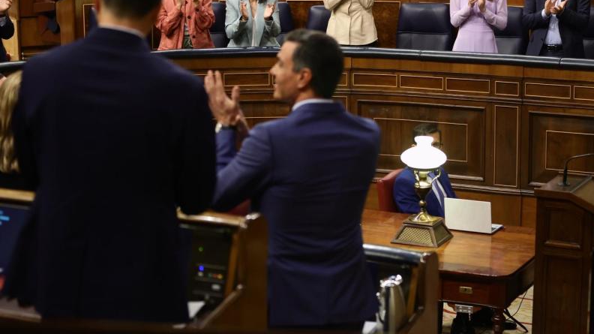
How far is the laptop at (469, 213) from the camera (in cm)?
839.1
